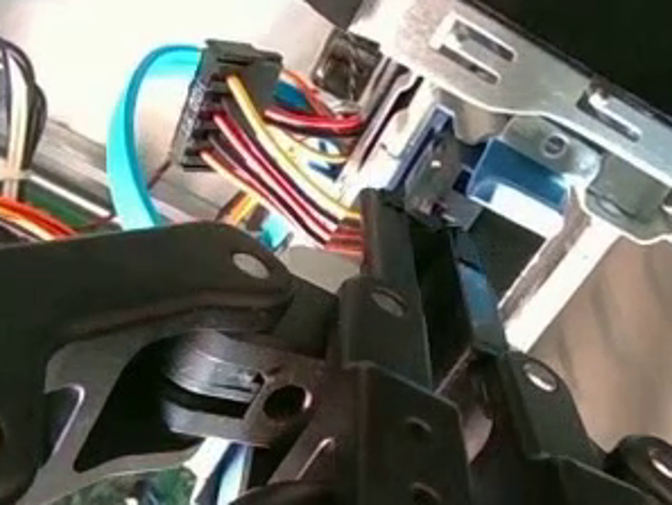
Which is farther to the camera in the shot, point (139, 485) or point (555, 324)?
point (139, 485)

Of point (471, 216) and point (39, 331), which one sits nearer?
point (39, 331)

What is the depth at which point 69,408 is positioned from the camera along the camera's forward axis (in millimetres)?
95

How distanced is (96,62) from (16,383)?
0.25 meters

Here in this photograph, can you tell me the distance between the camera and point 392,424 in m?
0.09

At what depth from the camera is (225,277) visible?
0.11 metres

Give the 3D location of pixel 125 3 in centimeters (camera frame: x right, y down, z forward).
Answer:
(-7.0, -8.2, 30.3)

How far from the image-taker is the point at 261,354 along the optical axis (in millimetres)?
115

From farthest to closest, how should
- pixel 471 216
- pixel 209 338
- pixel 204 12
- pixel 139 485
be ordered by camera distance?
1. pixel 139 485
2. pixel 204 12
3. pixel 471 216
4. pixel 209 338

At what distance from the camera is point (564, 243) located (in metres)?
0.16

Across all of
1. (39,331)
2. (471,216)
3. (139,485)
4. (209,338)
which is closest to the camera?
(39,331)

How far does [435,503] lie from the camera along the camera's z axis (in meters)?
0.08

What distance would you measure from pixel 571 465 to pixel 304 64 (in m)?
0.23

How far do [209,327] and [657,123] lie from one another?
74mm

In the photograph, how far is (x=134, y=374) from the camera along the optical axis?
10.7cm

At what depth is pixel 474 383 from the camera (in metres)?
0.13

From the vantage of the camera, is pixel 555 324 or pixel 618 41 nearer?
pixel 618 41

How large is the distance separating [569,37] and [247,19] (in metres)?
0.19

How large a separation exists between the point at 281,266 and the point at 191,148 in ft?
0.18

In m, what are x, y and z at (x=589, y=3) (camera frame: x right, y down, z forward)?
(0.034, -0.033, 0.123)

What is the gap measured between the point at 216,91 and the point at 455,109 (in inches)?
1.66

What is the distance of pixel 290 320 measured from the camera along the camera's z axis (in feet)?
0.40

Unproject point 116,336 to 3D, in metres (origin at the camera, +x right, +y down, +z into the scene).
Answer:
(-0.023, 0.009, 0.094)
